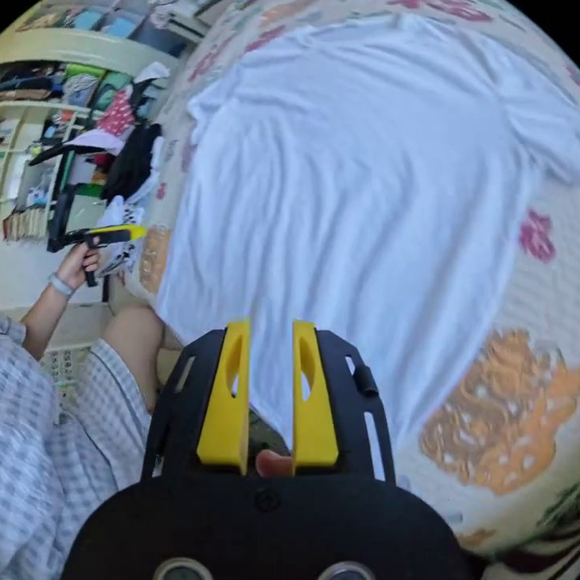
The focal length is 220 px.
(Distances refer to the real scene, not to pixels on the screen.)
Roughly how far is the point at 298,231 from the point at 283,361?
0.14m

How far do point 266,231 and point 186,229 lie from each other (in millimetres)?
187

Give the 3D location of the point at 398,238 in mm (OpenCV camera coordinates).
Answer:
(94, -47, 181)

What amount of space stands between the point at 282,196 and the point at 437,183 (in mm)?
161

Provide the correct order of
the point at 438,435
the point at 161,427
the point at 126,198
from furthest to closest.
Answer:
the point at 126,198, the point at 438,435, the point at 161,427

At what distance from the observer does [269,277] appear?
10.02 inches

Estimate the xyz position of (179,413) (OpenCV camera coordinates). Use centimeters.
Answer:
(-3.7, 4.0, 6.1)

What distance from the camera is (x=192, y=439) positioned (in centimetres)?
5.3

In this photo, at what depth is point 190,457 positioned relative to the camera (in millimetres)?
48

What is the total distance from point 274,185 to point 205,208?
0.438 feet

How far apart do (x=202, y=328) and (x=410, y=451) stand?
12.39 inches

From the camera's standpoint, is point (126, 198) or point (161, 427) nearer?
point (161, 427)

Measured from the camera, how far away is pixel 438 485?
136mm

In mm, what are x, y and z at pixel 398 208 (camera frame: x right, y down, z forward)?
(96, -74, 181)

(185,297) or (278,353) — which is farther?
(185,297)

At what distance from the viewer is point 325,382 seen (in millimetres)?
78

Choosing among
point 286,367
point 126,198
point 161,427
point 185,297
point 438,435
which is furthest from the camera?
point 126,198

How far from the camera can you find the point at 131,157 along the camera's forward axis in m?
0.42

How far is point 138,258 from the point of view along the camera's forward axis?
48.2 centimetres

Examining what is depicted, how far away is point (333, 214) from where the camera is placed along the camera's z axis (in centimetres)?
21.5

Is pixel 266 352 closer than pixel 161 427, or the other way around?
pixel 161 427

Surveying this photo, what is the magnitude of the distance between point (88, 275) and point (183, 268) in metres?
0.22

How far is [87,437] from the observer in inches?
7.49
